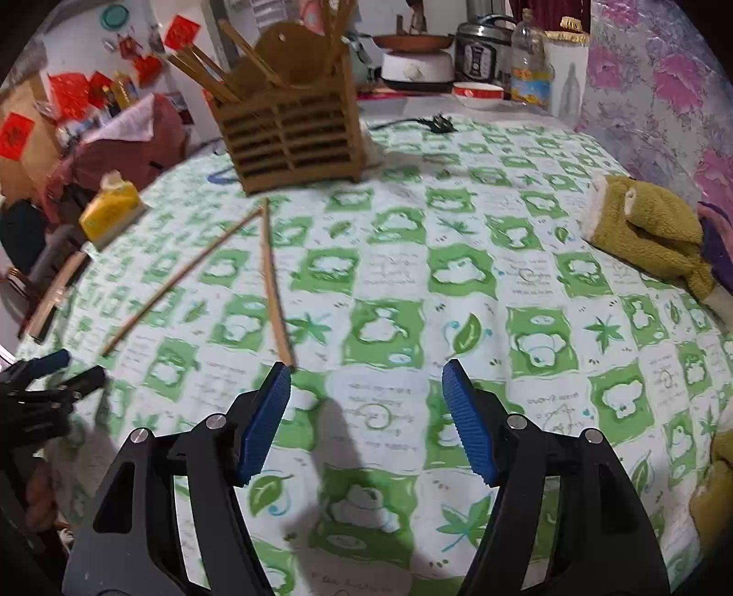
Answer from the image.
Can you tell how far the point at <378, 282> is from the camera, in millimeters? About 177 mm from the camera.
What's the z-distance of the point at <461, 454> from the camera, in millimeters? About 102 mm.
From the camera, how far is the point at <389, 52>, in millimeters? The camera is 598 mm from the point at <389, 52>.
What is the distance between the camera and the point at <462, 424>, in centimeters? It's 8.4 cm away.
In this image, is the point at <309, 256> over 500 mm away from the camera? nope
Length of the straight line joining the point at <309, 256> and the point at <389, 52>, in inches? It's about 31.1 in.
